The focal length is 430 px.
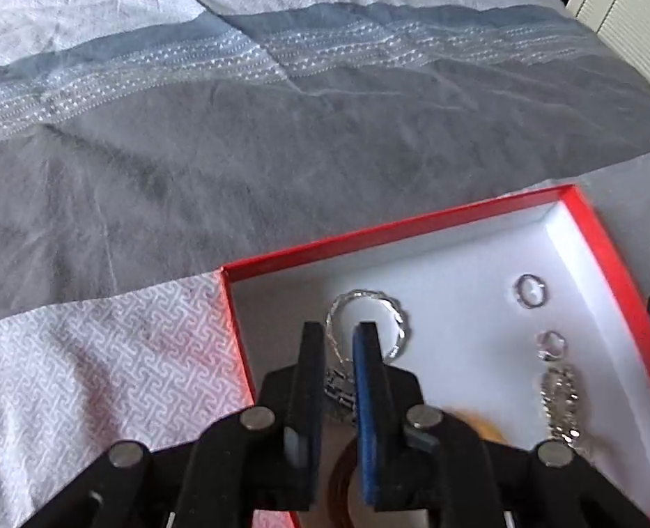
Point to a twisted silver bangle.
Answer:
(391,311)

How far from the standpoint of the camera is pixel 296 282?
0.665ft

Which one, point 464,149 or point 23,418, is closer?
point 23,418

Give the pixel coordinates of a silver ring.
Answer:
(531, 291)

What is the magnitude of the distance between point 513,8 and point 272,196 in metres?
0.44

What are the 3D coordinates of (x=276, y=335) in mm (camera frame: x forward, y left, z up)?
(196, 23, -33)

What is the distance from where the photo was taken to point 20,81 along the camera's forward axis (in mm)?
266

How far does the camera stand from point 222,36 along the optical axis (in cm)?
31.3

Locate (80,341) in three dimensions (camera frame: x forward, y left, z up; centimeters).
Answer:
(18.1, 11.8, -4.0)

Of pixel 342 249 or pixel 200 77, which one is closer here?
pixel 342 249

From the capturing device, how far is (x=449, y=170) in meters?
0.26

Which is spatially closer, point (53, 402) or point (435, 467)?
point (435, 467)

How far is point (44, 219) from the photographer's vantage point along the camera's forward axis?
21.0 cm

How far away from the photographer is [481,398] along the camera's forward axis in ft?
0.65

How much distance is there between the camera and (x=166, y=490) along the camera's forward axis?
0.07 metres

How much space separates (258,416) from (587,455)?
0.20m

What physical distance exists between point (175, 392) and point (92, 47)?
0.982 ft

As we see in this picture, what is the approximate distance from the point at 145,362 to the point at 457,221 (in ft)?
0.55

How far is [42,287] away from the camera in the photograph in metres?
0.19
